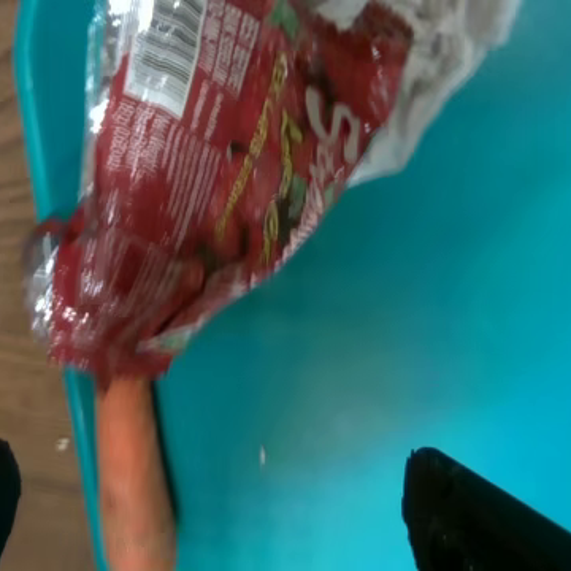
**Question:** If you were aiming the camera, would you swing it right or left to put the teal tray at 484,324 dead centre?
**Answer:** right

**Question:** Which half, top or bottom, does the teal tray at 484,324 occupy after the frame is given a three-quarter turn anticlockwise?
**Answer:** bottom

